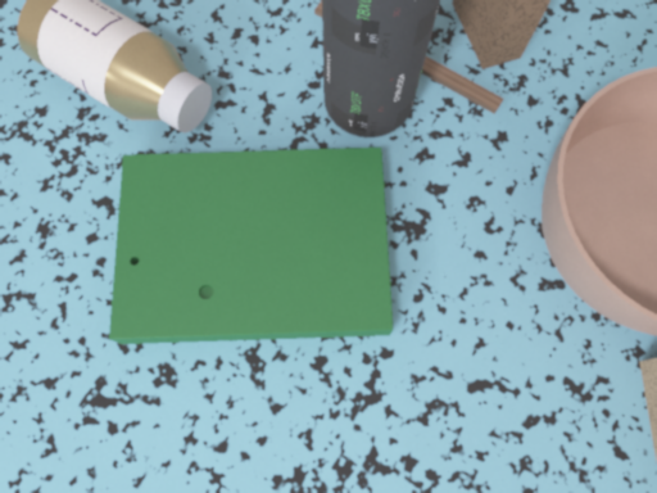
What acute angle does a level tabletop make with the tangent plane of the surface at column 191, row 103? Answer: 89 degrees
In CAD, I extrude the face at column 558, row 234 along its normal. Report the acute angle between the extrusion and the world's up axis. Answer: 84 degrees
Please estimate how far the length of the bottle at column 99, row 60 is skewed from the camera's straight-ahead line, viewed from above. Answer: 57 degrees
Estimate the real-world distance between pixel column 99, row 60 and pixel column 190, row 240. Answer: 4 in
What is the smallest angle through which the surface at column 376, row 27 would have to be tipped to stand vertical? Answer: 0 degrees
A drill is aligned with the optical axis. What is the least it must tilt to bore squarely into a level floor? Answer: 17 degrees
